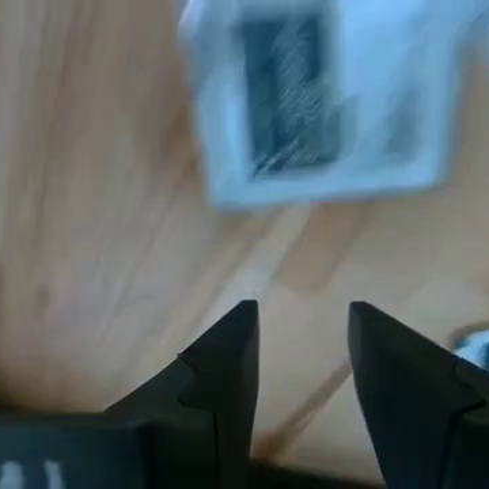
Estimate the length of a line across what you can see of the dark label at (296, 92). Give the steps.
Physical size: about 1.8 cm
Edge pixels: (248, 97), (327, 90)
Size in pixels = sqrt((327 - 248)^2 + (97 - 90)^2) = 79 px
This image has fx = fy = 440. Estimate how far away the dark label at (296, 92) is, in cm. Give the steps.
Distance from the camera = focal length * physical size / size in pixels = 440 * 1.8 / 79 = 10.0 cm
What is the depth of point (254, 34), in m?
0.090
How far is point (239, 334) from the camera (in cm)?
8.2
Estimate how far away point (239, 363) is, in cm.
7.3
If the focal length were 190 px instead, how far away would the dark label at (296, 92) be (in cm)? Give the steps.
Distance from the camera = focal length * physical size / size in pixels = 190 * 1.8 / 79 = 4.3 cm
